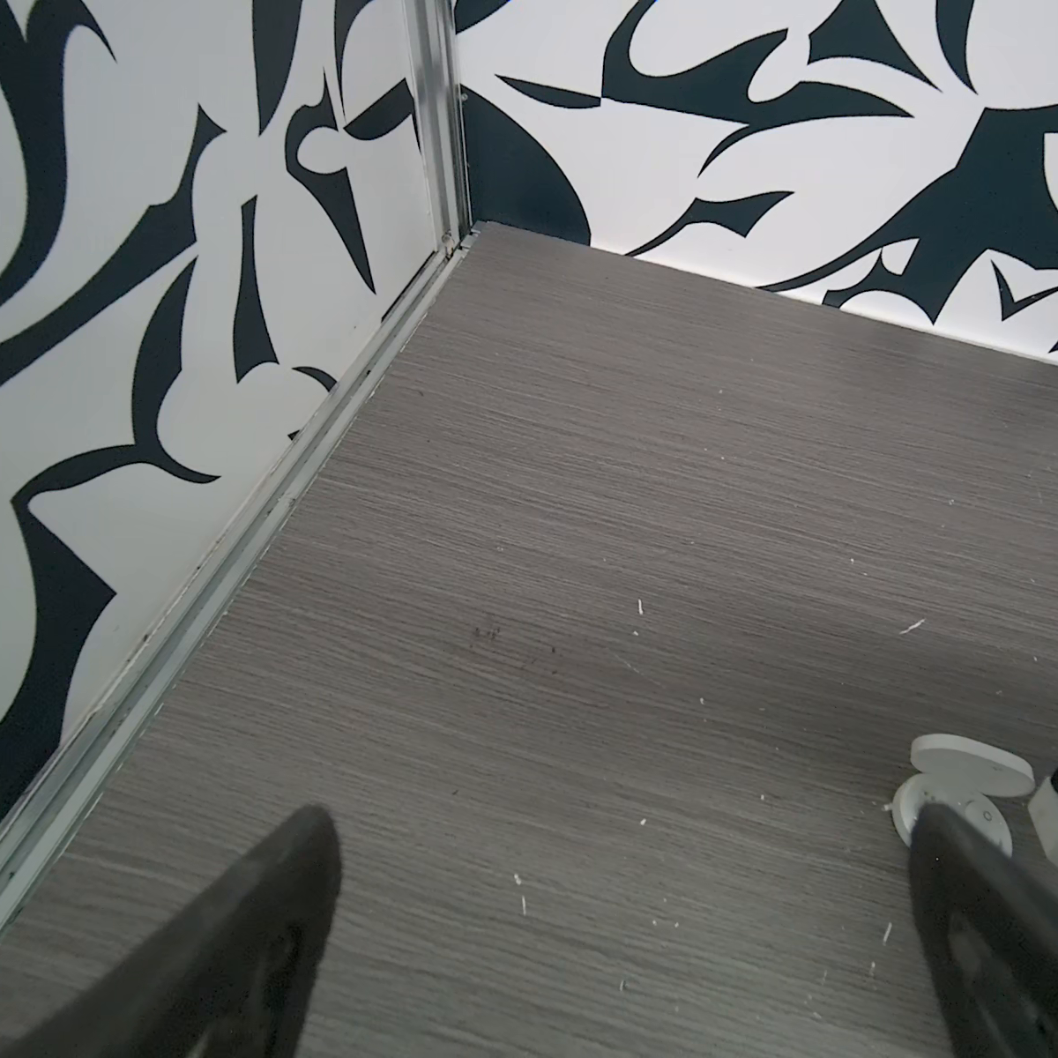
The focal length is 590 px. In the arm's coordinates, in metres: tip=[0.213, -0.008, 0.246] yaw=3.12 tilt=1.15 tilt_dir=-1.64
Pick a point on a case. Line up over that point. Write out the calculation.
Case: at (971, 773)
Where the gripper would land: (556, 965)
Error right in the picture ≈ 0.211 m
Error up in the picture ≈ 0.072 m
Picture right, in the arm's axes = (cos(yaw), sin(yaw)) = (cos(3.12), sin(3.12)) = (-1.000, 0.022)
Picture up, in the arm's axes = (-sin(yaw), cos(yaw)) = (-0.022, -1.000)
Move = error right × picture right + error up × picture up = 0.211 × (-1.000, 0.022) + 0.072 × (-0.022, -1.000) = (-0.213, -0.067) m
New position = tip + move = (0.213, -0.008) + (-0.213, -0.067) = (0.000, -0.075) m
Distance to move = √((-0.213)² + (-0.067)²) = 0.223 m
Already lined up (within 0.02 m)? 0.223 ≥ 0.02, so no
